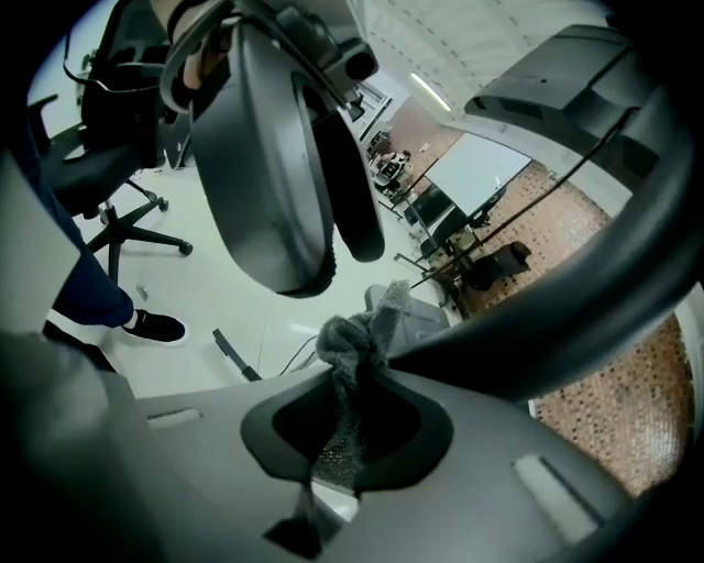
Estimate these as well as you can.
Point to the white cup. Can't see any white cup.
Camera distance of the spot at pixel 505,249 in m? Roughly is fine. 1.77 metres.
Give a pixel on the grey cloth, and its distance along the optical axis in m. 354,342, 0.08 metres
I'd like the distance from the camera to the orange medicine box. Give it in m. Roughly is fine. Not in frame.
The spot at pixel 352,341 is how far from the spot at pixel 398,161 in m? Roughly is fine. 4.10 metres.
